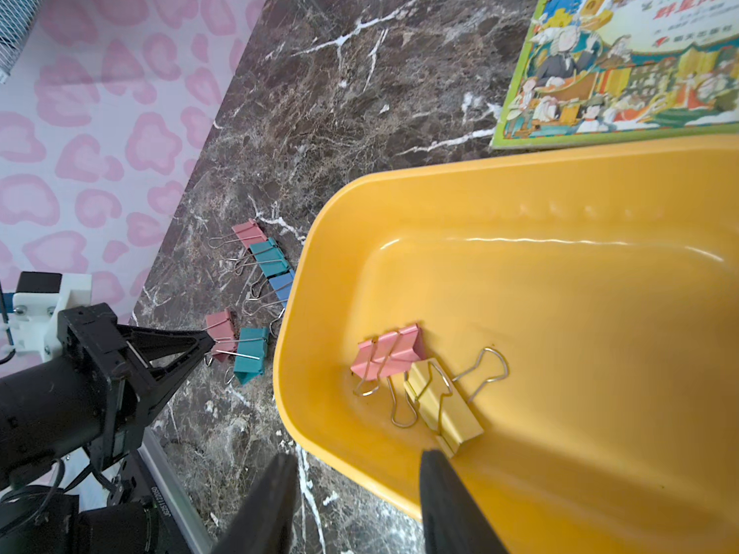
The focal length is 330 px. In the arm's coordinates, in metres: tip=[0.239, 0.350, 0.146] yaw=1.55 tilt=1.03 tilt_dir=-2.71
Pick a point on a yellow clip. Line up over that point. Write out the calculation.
Yellow clip: pixel (443, 409)
Where the gripper would land: (485, 456)
Gap right in the image ≈ -0.015 m
Gap up in the image ≈ 0.023 m
Image right, in the arm's axes = (cos(yaw), sin(yaw)) = (cos(1.55), sin(1.55)) = (0.021, 1.000)
Image up, in the arm's axes = (-sin(yaw), cos(yaw)) = (-1.000, 0.021)
Move = gap right × image right + gap up × image up = -0.015 × (0.021, 1.000) + 0.023 × (-1.000, 0.021) = (-0.023, -0.015) m
Goal = tip + move = (0.239, 0.350) + (-0.023, -0.015) = (0.216, 0.335) m
Length of the move = √((-0.023)² + (-0.015)²) = 0.027 m
Already lined up (within 0.02 m)? 0.027 ≥ 0.02, so no
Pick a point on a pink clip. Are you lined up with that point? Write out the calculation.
Pink clip: pixel (219, 327)
Where the gripper would land: (485, 456)
Gap right in the image ≈ -0.268 m
Gap up in the image ≈ 0.112 m
Image right, in the arm's axes = (cos(yaw), sin(yaw)) = (cos(1.55), sin(1.55)) = (0.021, 1.000)
Image up, in the arm's axes = (-sin(yaw), cos(yaw)) = (-1.000, 0.021)
Move = gap right × image right + gap up × image up = -0.268 × (0.021, 1.000) + 0.112 × (-1.000, 0.021) = (-0.118, -0.266) m
Goal = tip + move = (0.239, 0.350) + (-0.118, -0.266) = (0.121, 0.084) m
Length of the move = √((-0.118)² + (-0.266)²) = 0.291 m
Lined up (within 0.02 m)? 0.291 ≥ 0.02, so no
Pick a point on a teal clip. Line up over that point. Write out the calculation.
Teal clip: pixel (252, 341)
Where the gripper would land: (485, 456)
Gap right in the image ≈ -0.211 m
Gap up in the image ≈ 0.090 m
Image right, in the arm's axes = (cos(yaw), sin(yaw)) = (cos(1.55), sin(1.55)) = (0.021, 1.000)
Image up, in the arm's axes = (-sin(yaw), cos(yaw)) = (-1.000, 0.021)
Move = gap right × image right + gap up × image up = -0.211 × (0.021, 1.000) + 0.090 × (-1.000, 0.021) = (-0.094, -0.209) m
Goal = tip + move = (0.239, 0.350) + (-0.094, -0.209) = (0.145, 0.141) m
Length of the move = √((-0.094)² + (-0.209)²) = 0.229 m
Already lined up (within 0.02 m)? 0.229 ≥ 0.02, so no
